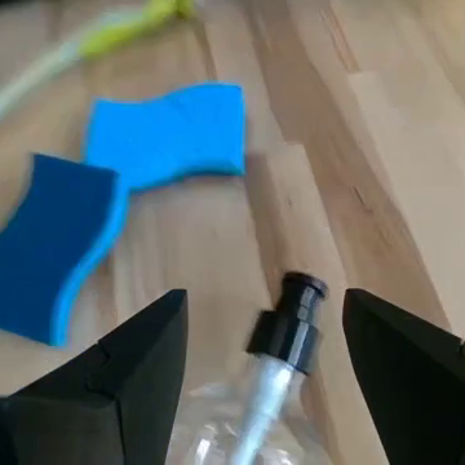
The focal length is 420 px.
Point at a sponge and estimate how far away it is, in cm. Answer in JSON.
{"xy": [51, 246], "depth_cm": 24.2}
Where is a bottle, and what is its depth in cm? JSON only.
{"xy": [243, 426], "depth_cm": 16.9}
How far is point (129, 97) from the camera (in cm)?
31.5
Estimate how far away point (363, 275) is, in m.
0.232
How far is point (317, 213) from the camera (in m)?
0.253
